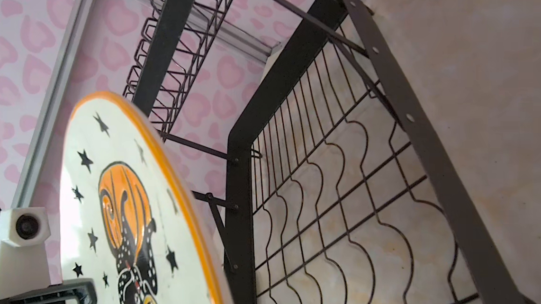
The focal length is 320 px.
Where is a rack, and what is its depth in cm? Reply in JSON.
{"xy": [374, 289], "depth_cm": 26.8}
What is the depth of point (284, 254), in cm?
40.1
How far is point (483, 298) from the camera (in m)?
0.155
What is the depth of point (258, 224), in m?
0.479
